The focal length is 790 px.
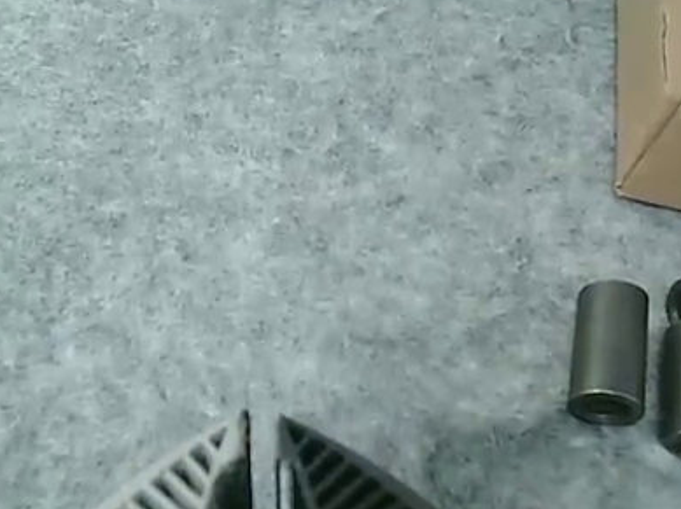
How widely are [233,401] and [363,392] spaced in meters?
0.032

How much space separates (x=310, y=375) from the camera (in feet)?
0.641

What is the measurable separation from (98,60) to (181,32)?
0.093ft

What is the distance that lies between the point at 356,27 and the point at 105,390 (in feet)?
0.492

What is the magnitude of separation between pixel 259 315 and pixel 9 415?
6.4 cm

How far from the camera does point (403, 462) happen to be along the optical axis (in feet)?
0.603

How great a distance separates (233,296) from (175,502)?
10.5cm

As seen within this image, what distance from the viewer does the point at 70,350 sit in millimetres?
195

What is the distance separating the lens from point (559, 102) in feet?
0.848

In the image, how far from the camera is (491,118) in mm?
252

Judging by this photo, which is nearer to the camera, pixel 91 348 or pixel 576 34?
pixel 91 348

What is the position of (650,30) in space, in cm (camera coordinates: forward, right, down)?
(23.8, 9.1, -6.5)

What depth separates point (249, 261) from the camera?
0.702 ft

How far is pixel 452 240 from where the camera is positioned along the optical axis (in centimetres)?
22.3

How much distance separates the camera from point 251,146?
23.8cm

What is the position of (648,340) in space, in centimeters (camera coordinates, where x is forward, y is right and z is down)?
(21.0, 8.2, 2.3)

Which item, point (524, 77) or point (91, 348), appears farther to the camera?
point (524, 77)

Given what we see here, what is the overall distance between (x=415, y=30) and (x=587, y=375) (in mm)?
138

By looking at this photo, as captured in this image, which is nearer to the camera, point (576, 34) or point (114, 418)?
point (114, 418)

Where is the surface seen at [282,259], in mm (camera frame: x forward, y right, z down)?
(215, -16, 1)

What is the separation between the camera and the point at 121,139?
0.236m
